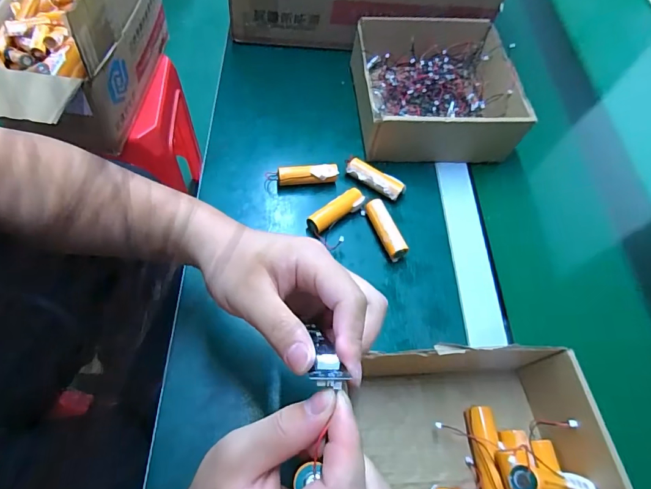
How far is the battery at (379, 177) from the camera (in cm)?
48.1
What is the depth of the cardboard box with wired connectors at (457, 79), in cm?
53.0
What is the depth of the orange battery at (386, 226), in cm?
44.8
